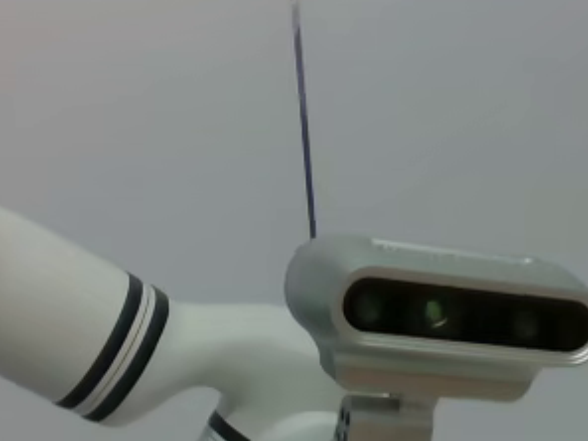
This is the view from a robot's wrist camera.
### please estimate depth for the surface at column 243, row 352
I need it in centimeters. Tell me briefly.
I'd say 46.6 cm.

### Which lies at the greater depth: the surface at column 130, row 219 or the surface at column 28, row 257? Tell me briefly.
Farther: the surface at column 130, row 219

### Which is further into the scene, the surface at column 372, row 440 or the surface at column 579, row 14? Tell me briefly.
My answer is the surface at column 579, row 14.

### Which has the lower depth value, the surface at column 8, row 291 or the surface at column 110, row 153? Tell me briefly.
Looks like the surface at column 8, row 291.

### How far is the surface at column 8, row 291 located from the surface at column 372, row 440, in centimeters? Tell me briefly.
It comes to 14.4 cm.

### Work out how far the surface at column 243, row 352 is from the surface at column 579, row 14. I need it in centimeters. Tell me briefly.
~44.3 cm

